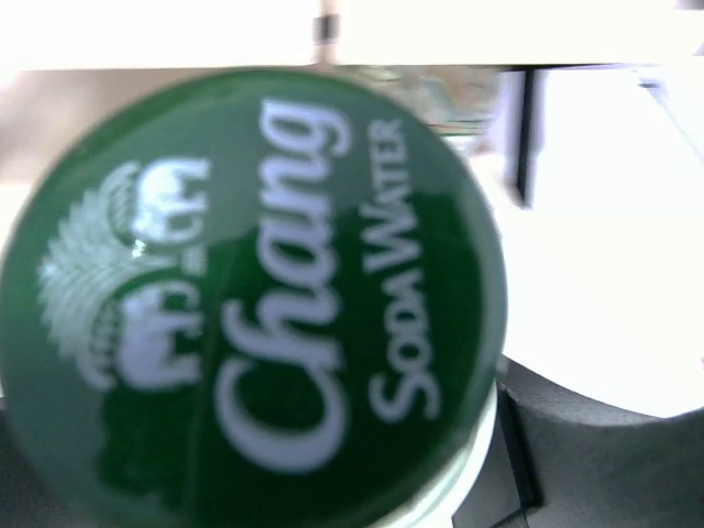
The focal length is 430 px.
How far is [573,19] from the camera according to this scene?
0.741 feet

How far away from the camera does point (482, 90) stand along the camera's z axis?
323mm

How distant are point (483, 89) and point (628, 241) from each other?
0.928 feet

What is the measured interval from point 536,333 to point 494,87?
8.75 inches

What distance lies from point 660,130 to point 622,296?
0.30 meters

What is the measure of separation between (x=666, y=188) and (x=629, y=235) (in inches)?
4.38

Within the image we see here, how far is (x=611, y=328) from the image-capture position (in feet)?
1.38

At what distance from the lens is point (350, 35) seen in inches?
7.48

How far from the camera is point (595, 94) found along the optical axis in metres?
0.59

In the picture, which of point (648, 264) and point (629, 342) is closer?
point (629, 342)

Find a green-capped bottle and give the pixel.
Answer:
(242, 297)

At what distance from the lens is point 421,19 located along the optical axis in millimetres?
201

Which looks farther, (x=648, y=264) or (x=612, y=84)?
(x=612, y=84)

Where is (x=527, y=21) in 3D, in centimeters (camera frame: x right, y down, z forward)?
(9.0, -12.5, 21.6)

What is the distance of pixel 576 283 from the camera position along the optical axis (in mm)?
437

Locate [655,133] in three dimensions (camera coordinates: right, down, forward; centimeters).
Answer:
(41.4, -18.1, 57.8)

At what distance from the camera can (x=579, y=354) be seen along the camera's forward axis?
0.40 m

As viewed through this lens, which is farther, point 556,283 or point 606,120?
point 606,120
